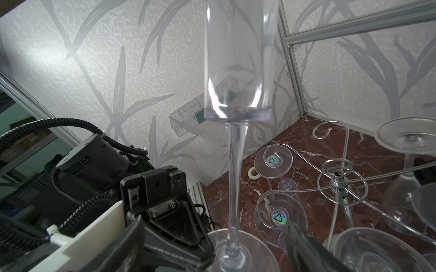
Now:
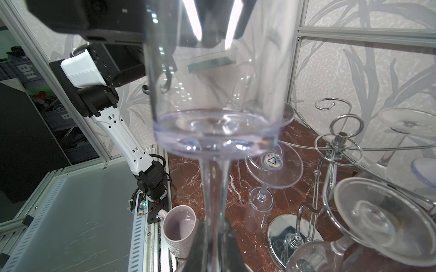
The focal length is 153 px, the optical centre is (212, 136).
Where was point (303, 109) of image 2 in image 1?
[321, 105]
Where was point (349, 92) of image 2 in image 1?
[362, 78]
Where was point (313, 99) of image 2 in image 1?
[328, 94]
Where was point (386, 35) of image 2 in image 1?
[373, 20]
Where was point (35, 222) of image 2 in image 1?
out of view
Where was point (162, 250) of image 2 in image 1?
out of view
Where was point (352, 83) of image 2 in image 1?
[361, 69]
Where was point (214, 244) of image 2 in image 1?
moved
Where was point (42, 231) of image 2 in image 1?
out of view
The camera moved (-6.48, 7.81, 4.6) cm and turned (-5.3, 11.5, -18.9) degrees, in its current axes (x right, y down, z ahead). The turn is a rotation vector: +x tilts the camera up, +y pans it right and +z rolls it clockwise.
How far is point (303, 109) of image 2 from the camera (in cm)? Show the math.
Match in image 1: (321, 105)
Lens distortion: small
Without the rotation = (321, 105) rotated by (5.3, -11.5, 18.9) degrees = (287, 123)
Parallax in x = 287 − 303 = -16 px
Pixels from centre = 287 − 212 = 75 px
Depth = (focal length × move right − pixels from centre × move ahead) / parallax = (153 × (-6.48) − 75 × 4.6) / (-16) = (-991.44 − 345) / (-16) = -1336.44 / (-16) = 83.5 cm
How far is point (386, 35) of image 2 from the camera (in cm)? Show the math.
Match in image 1: (373, 20)
Lens distortion: small, but non-square pixels can throw off triangulation
Estimated depth ≈ 43.5 cm
